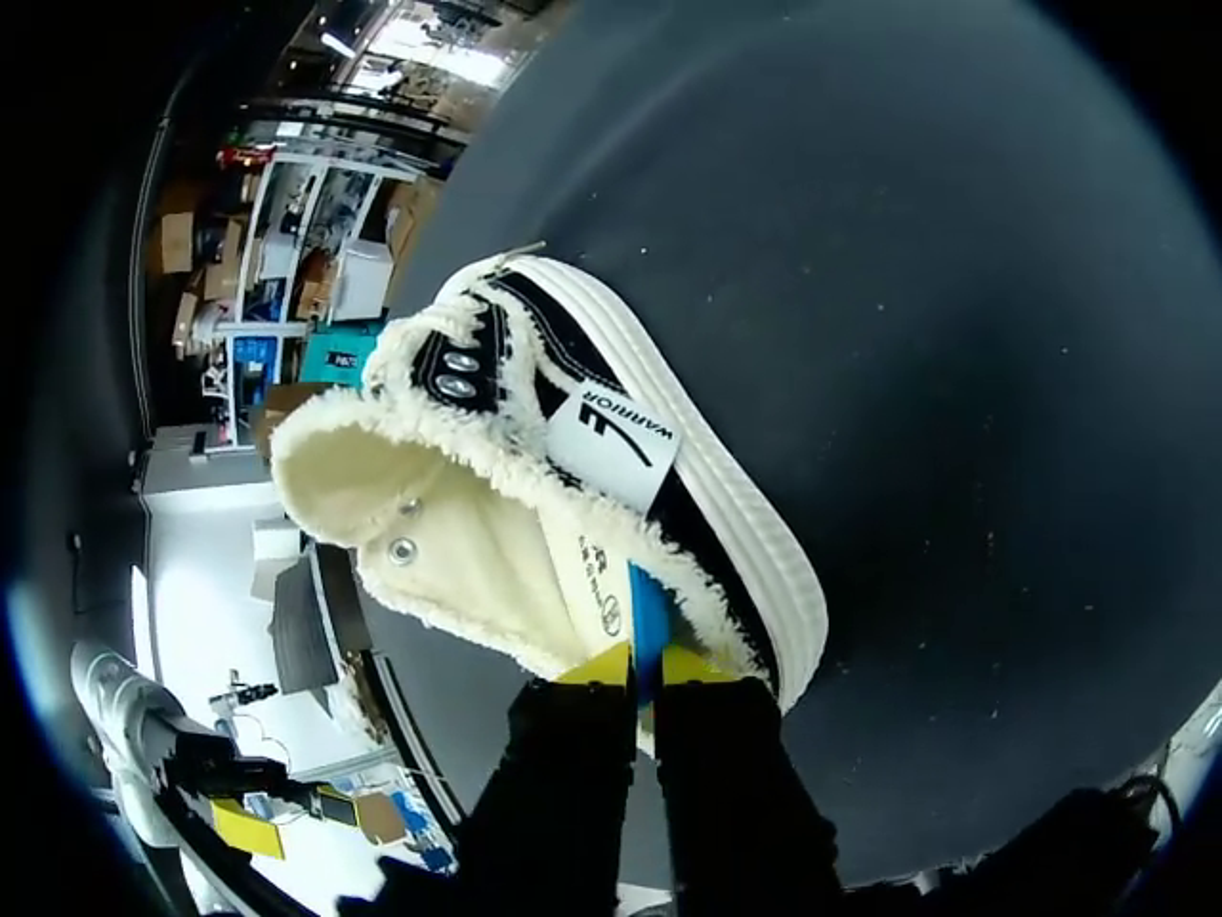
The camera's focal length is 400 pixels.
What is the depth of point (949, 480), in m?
0.091
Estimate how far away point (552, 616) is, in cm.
13.4
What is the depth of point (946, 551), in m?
0.092
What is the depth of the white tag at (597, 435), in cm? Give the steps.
Physical span ~ 3.4 cm
Edge pixels: (555, 413), (665, 472)
Span in the image = sqrt((665 - 555)**2 + (472 - 413)**2) = 125 px
Distance from the camera = focal length * physical span / span in the image = 400 * 3.4 / 125 = 10.9 cm
